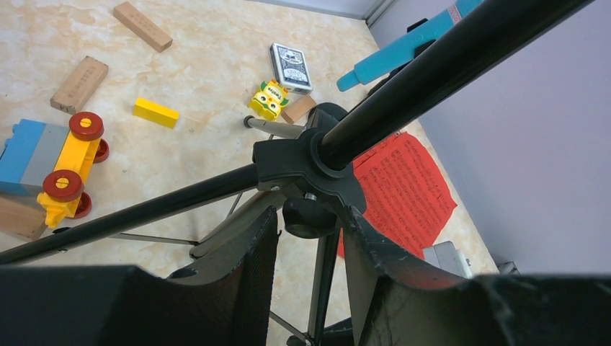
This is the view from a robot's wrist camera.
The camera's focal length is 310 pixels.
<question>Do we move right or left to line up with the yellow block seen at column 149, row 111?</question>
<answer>Left</answer>
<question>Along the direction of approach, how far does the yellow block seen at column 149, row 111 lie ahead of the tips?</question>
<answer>21.9 centimetres</answer>
